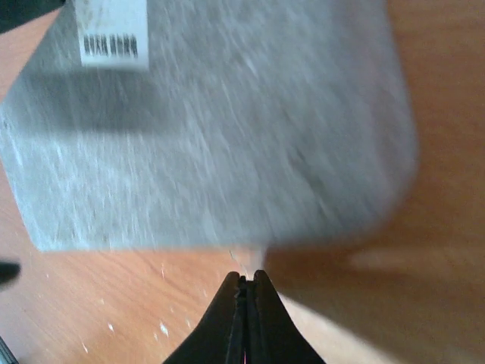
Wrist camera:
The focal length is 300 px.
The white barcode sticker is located 7.9 cm from the end effector's fingertips.
